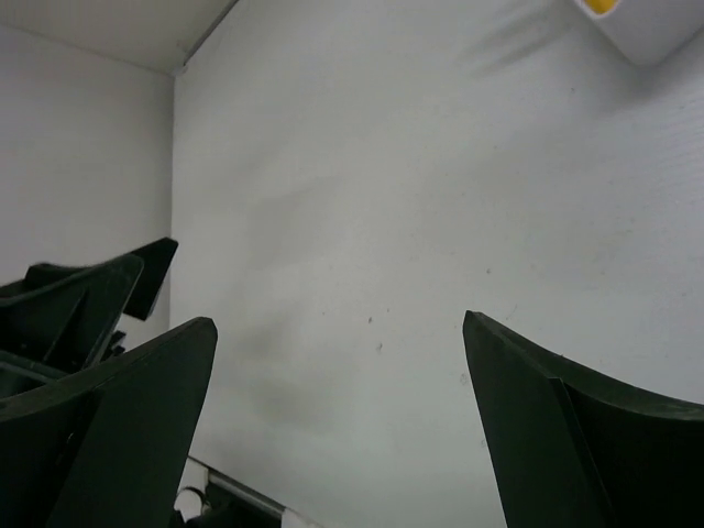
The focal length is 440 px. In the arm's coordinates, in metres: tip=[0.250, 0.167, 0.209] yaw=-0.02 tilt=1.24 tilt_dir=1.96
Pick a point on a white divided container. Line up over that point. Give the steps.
White divided container: at (646, 28)
Going straight down, the gripper lands at: (574, 330)
Offset right in the picture: about 0.070 m
Offset up in the picture: about 0.144 m
Picture right, in the arm's axes = (cos(yaw), sin(yaw)) = (cos(-0.02), sin(-0.02)) = (1.000, -0.020)
Picture up, in the arm's axes = (-sin(yaw), cos(yaw)) = (0.020, 1.000)
Move = offset right * picture right + offset up * picture up = 0.070 * (1.000, -0.020) + 0.144 * (0.020, 1.000) = (0.073, 0.143) m
Target = tip + move = (0.250, 0.167) + (0.073, 0.143) = (0.323, 0.310) m
Length of the move = sqrt(0.073^2 + 0.143^2) = 0.161 m
Lined up before the move (within 0.02 m)? 0.161 >= 0.02, so no
